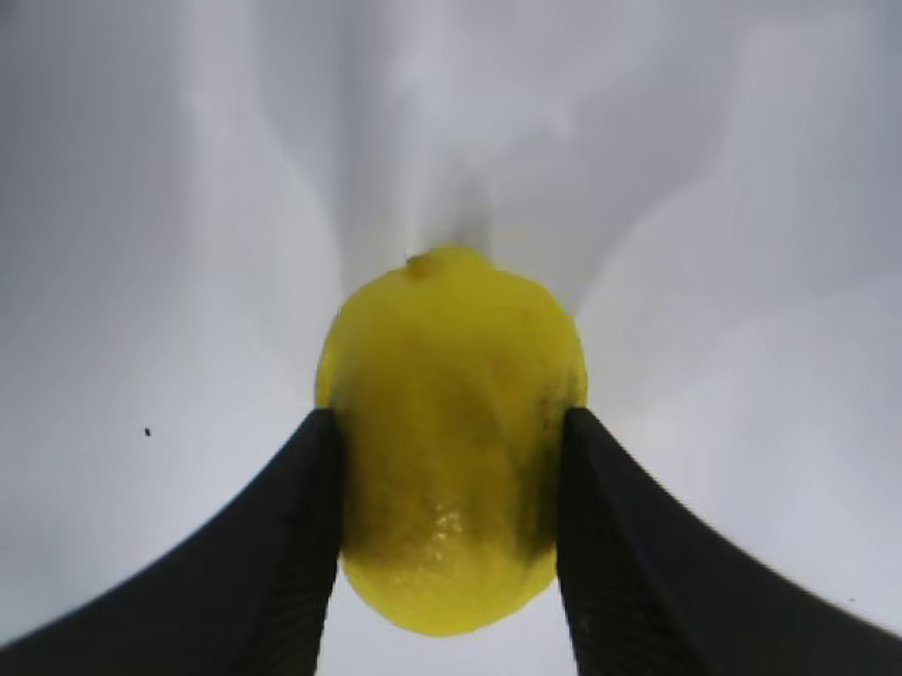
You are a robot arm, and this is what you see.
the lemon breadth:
3.5 centimetres.
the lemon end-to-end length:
6.3 centimetres.
